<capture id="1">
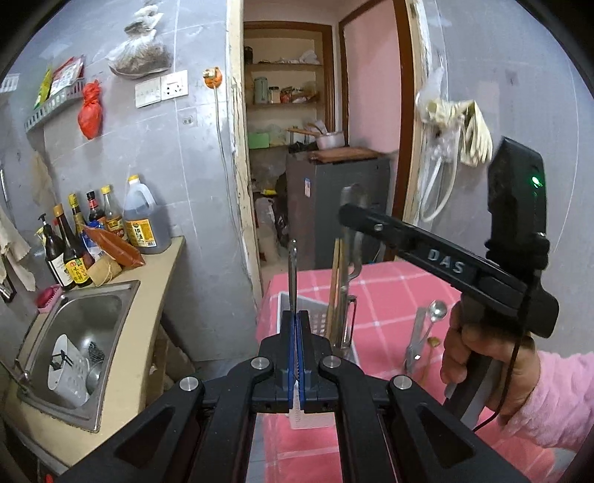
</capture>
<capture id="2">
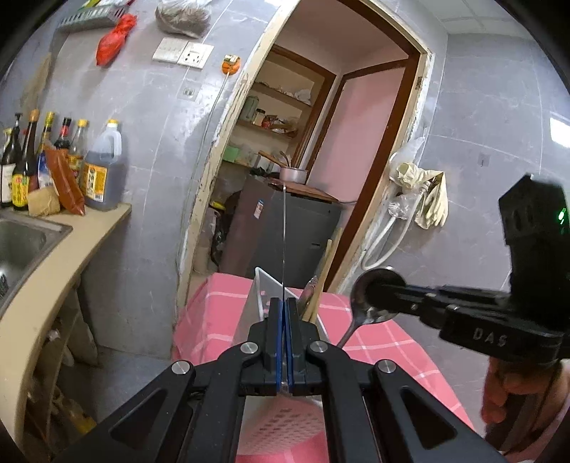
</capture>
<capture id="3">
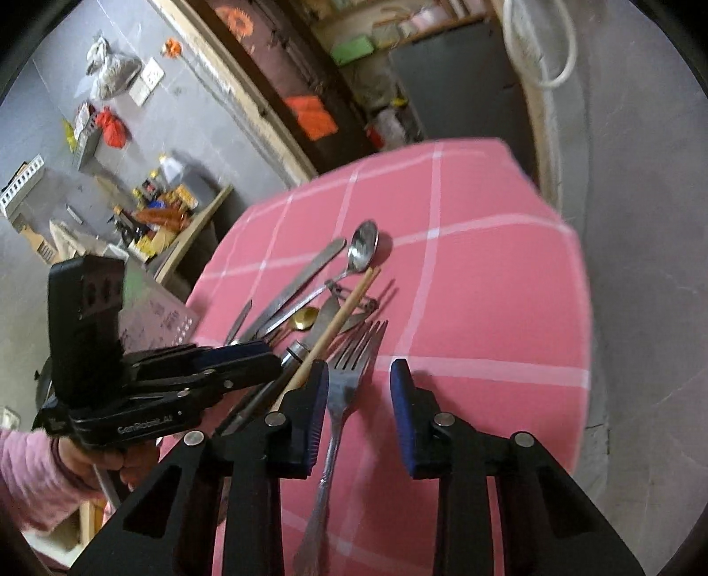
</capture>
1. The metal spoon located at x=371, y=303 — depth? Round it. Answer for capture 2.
0.15 metres.
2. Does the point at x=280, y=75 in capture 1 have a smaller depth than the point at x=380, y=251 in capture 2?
Nope.
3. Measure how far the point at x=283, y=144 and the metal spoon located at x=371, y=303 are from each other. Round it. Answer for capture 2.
2.06 metres.
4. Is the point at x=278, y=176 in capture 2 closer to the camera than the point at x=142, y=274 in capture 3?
Nope.
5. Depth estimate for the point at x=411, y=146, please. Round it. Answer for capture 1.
0.78 metres.
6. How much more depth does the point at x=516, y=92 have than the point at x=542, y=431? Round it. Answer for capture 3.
0.55 metres.
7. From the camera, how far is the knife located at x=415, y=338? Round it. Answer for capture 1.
0.37 metres.
